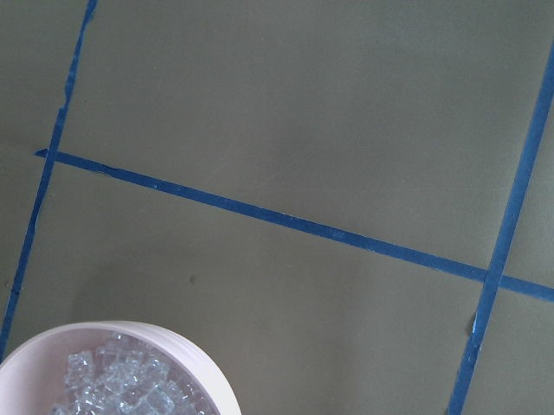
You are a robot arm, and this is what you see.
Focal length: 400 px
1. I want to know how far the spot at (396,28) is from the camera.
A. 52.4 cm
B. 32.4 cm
B.
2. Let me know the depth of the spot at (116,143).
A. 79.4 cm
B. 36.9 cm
B.
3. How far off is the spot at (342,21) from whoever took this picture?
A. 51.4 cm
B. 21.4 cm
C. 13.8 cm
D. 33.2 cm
D.
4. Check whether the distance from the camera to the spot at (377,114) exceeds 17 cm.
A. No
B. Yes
B.
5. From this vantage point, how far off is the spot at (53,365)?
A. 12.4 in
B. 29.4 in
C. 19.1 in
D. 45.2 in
A.
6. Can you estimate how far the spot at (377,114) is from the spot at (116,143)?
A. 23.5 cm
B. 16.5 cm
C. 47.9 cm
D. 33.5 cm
A.
